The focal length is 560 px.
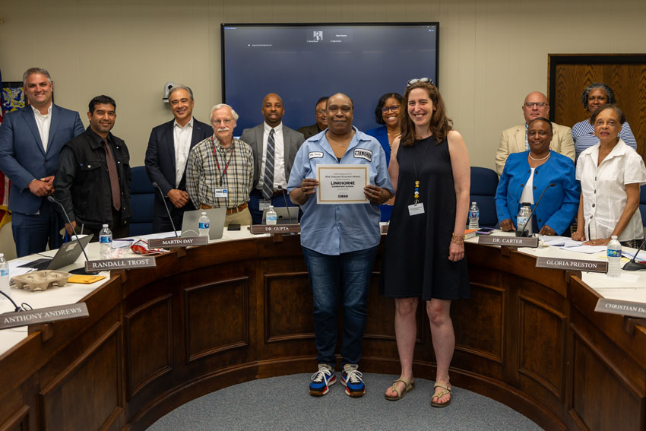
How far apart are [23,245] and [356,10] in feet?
11.0

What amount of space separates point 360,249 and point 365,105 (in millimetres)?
2582

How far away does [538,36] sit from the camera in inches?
200

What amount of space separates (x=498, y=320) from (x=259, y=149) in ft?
6.32

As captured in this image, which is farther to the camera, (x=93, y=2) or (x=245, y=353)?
(x=93, y=2)

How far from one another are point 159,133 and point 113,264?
5.59 ft

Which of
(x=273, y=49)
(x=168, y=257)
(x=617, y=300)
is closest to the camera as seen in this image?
(x=617, y=300)

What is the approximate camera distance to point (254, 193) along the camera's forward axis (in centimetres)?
381

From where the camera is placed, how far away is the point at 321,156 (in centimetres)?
277

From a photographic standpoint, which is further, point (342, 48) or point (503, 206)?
point (342, 48)

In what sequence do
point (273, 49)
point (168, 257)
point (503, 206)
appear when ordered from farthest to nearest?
point (273, 49) > point (503, 206) > point (168, 257)

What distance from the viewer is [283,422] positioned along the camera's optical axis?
8.48 ft

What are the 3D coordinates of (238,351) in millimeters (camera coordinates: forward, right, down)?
(3039, -463, 742)

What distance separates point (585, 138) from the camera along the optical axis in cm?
392

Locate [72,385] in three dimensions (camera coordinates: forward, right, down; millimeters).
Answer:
(1809, -813, 550)

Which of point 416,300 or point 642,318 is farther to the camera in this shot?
point 416,300

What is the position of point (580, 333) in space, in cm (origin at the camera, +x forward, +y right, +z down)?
(215, 99, 45)

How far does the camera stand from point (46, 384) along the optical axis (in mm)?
1640

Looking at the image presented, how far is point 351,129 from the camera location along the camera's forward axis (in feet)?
9.27

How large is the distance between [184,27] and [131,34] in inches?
19.0

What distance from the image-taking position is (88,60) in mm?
5070

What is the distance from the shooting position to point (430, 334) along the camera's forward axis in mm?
3086

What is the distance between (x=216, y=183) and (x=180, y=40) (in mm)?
2335
